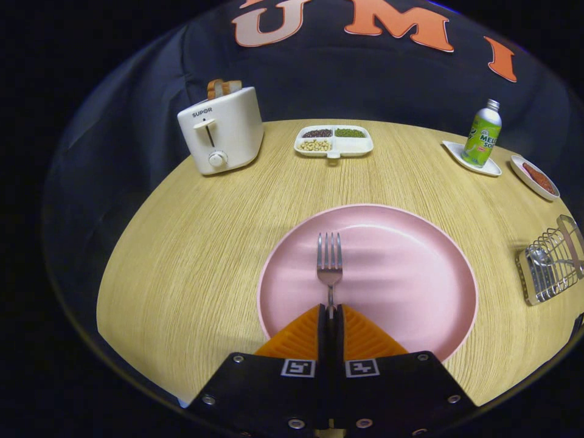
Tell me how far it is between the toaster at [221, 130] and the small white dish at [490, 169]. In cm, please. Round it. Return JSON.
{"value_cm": 57}
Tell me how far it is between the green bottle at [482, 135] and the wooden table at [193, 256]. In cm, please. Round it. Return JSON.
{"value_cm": 56}
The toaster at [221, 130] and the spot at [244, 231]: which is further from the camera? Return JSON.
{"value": "toaster at [221, 130]"}
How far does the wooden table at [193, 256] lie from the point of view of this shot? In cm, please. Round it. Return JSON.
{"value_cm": 24}
